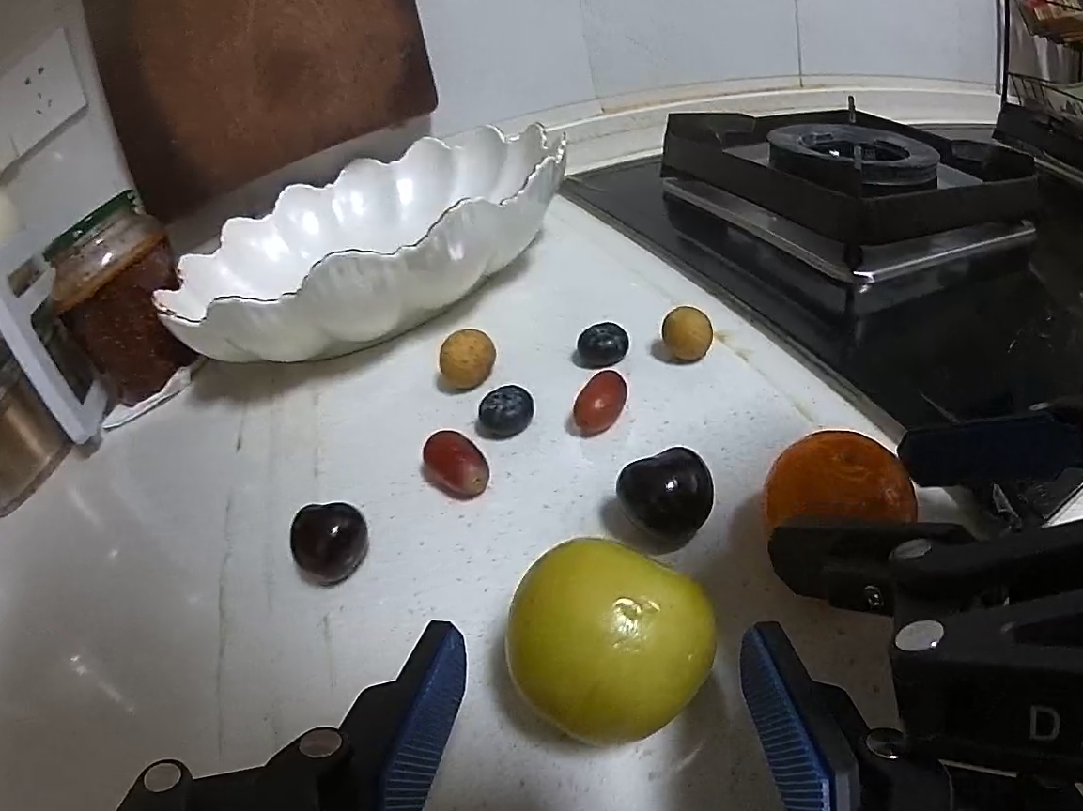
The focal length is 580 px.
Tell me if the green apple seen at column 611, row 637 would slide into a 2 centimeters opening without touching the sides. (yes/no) no
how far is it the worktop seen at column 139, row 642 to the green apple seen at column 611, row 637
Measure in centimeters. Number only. 20.9
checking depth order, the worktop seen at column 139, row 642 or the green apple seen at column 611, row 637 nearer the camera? green apple
